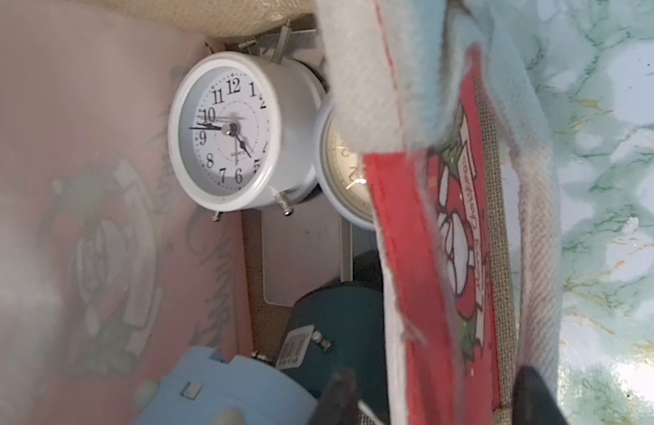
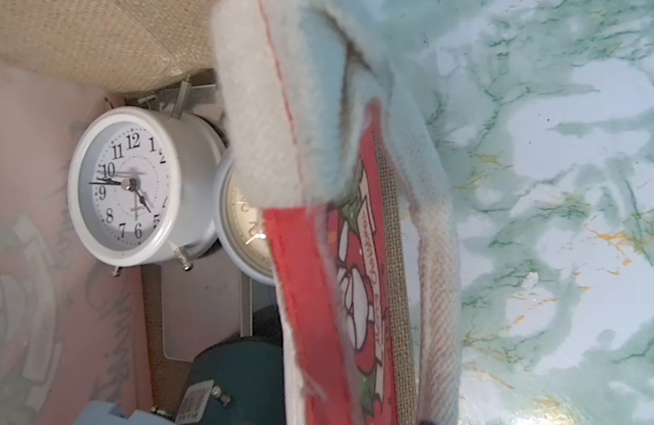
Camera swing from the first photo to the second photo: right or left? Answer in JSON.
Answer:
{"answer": "right"}
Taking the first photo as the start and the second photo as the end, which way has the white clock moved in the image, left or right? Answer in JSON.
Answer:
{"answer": "left"}
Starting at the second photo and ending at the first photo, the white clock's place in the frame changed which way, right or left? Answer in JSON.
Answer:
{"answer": "right"}
